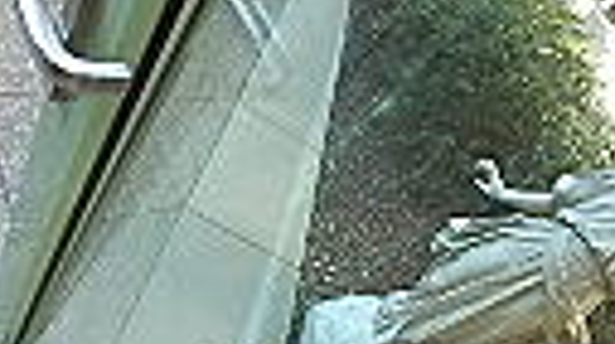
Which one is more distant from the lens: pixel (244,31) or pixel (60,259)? pixel (60,259)
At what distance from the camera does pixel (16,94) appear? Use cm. 137.2 centimeters
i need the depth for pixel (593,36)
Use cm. 28.0 centimeters
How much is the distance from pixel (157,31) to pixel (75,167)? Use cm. 26.8 centimeters
